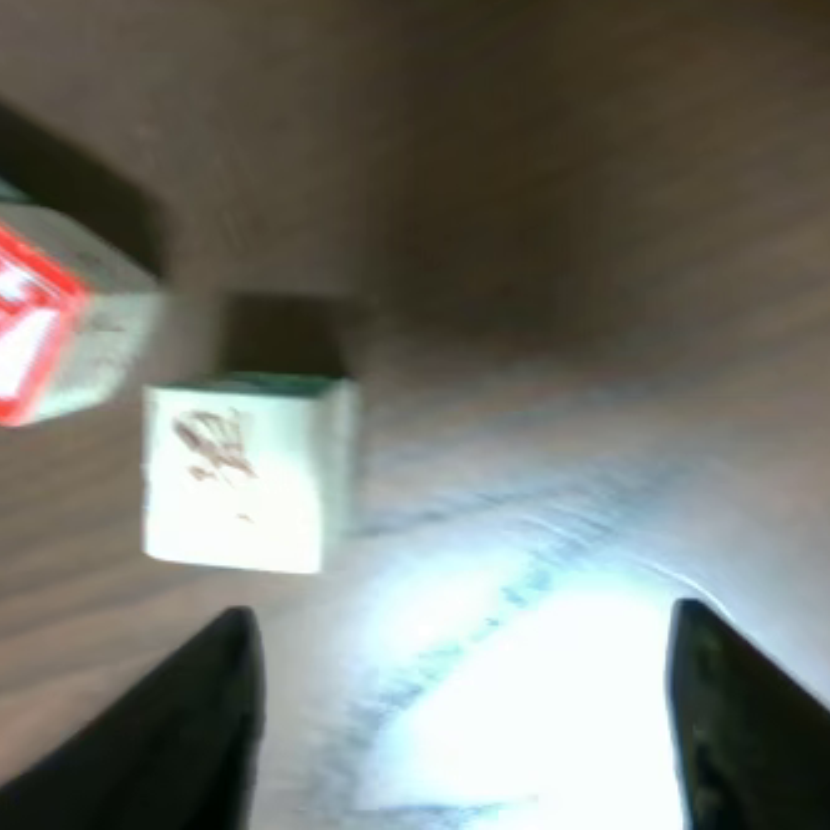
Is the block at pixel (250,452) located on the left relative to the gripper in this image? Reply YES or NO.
YES
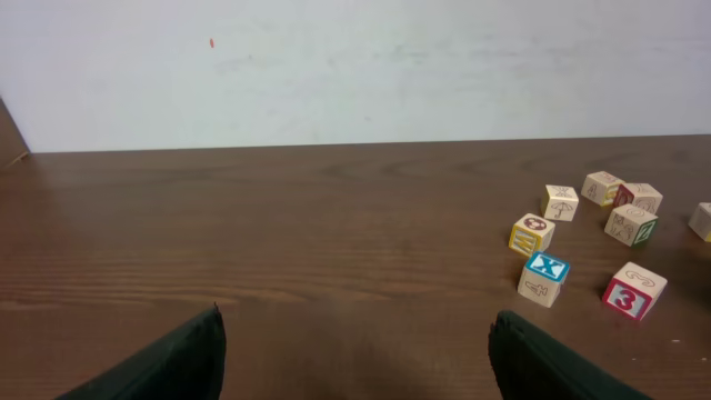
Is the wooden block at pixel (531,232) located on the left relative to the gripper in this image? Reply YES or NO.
NO
